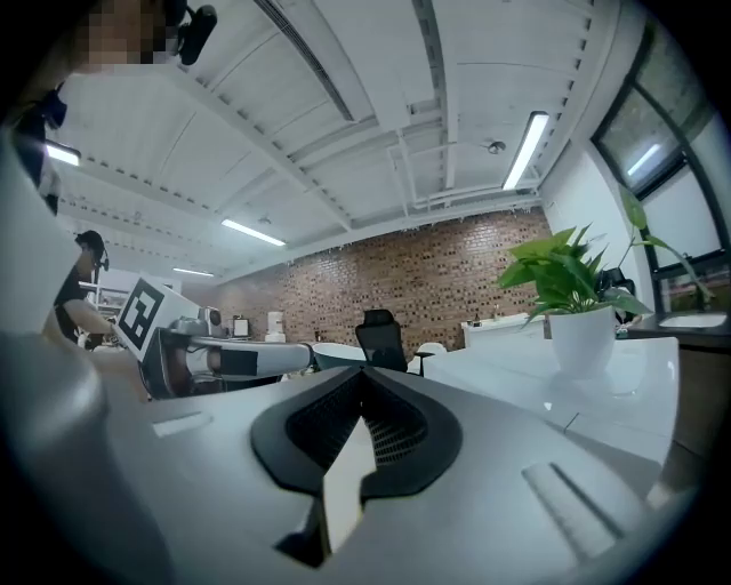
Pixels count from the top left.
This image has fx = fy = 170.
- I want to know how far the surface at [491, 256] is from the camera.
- 2.25 meters.
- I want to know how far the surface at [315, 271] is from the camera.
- 3.40 meters.
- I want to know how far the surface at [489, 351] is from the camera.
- 0.35 meters.
